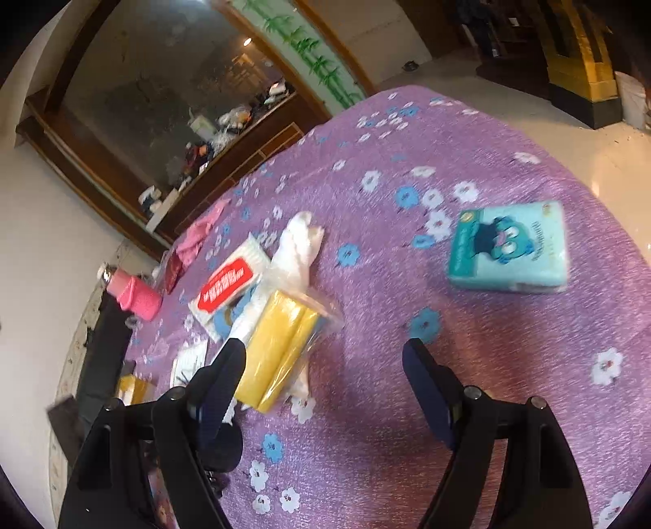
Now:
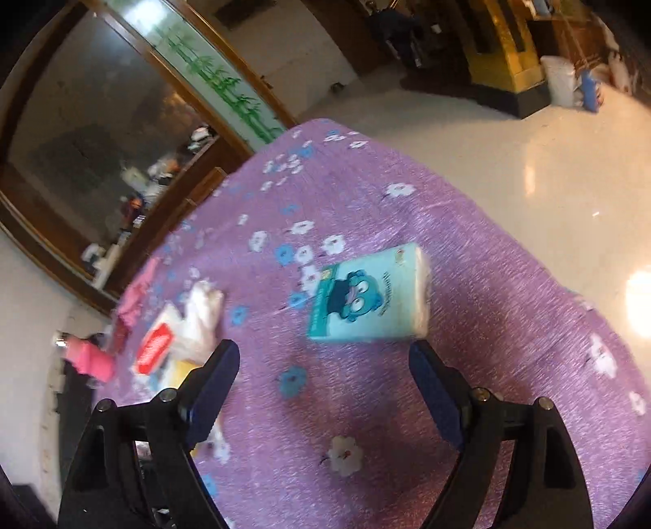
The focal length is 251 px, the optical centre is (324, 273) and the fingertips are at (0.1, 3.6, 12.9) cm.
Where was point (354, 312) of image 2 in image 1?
[506, 254]
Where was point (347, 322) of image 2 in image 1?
[498, 264]
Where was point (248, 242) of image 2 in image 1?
[355, 183]
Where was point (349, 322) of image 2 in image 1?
[501, 264]
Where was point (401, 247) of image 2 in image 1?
[546, 203]
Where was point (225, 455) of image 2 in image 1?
[306, 412]
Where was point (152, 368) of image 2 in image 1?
[219, 305]
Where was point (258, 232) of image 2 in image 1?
[370, 172]
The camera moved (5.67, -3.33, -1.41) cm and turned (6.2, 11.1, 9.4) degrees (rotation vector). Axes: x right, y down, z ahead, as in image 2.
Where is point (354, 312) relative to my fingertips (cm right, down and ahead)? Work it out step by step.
In image 1: (506, 254)
Lens distortion: too large to triangulate
Depth: about 14.2 cm
Right of the camera = (x - centre x) * depth / focal length = (354 - 324) * 14.2 / 251 = 1.7 cm
Down from the camera = (y - centre y) * depth / focal length = (312 - 273) * 14.2 / 251 = 2.2 cm
From the fingertips = (right, down, depth) - fingertips = (1.7, 2.2, 14.2) - (0.1, 3.6, 12.9) = (1.6, -1.4, 1.3) cm
Between the fingers? no
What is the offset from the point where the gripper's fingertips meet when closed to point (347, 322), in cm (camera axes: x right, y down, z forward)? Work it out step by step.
In image 1: (498, 264)
Lens distortion: too large to triangulate
Depth: about 14.2 cm
Right of the camera = (x - centre x) * depth / focal length = (347 - 324) * 14.2 / 251 = 1.3 cm
Down from the camera = (y - centre y) * depth / focal length = (322 - 273) * 14.2 / 251 = 2.8 cm
From the fingertips = (right, down, depth) - fingertips = (1.3, 2.8, 14.2) - (0.1, 3.6, 12.9) = (1.2, -0.8, 1.3) cm
Between the fingers? maybe
